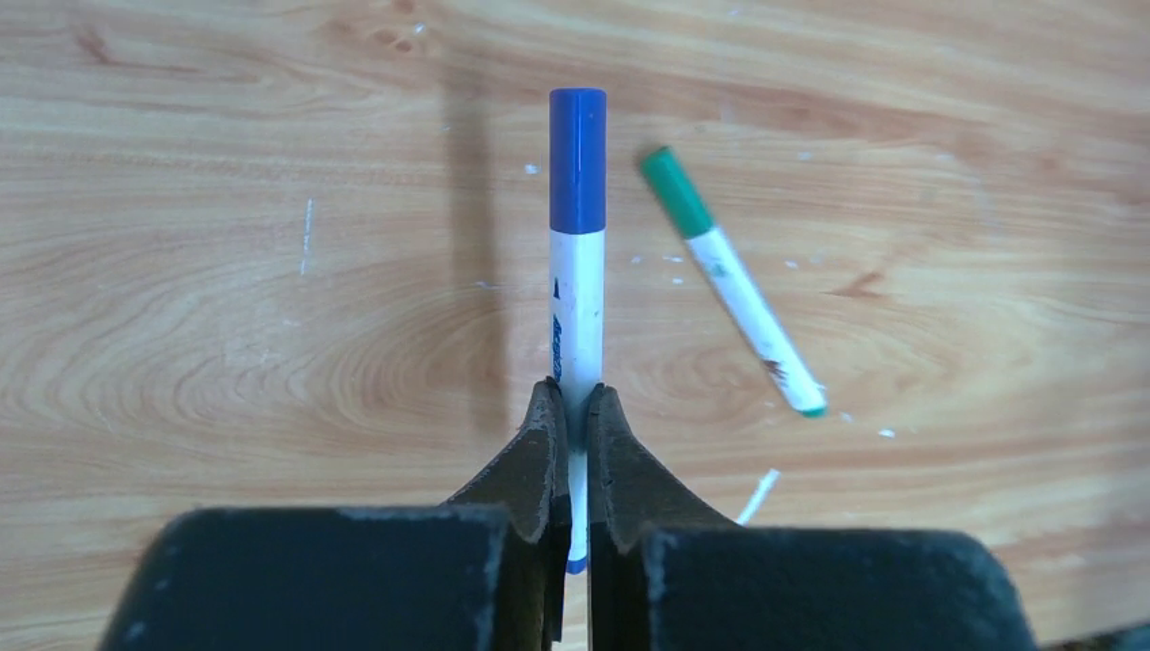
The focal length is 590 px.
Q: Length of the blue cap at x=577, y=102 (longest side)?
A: 29 millimetres.
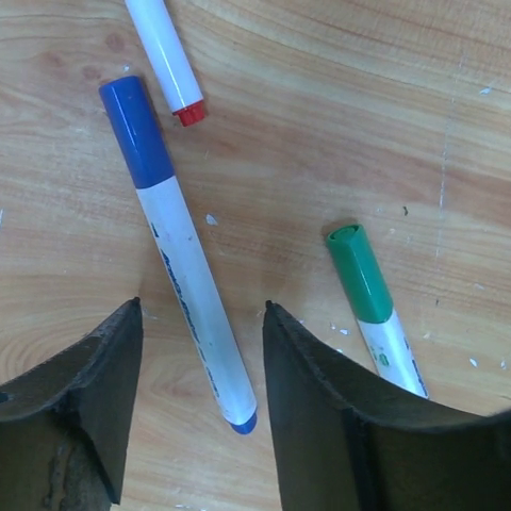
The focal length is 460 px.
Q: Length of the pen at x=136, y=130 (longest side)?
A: 120 millimetres.
